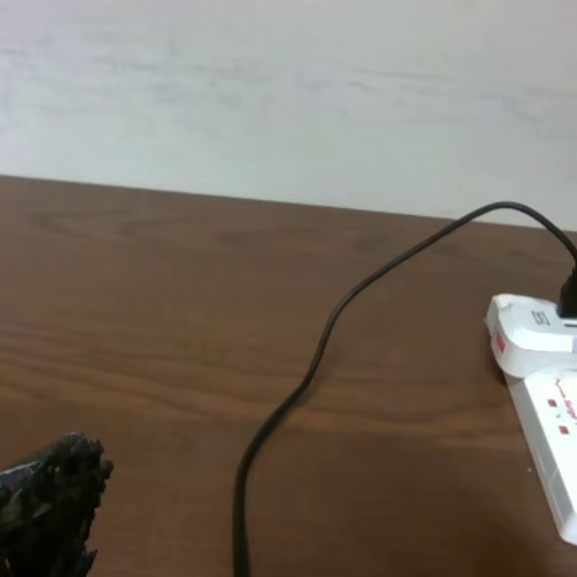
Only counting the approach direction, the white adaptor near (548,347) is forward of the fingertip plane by 21 centimeters.
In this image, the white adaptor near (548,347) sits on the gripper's right.
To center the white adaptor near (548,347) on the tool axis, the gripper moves 13 centimeters right and 10 centimeters down.
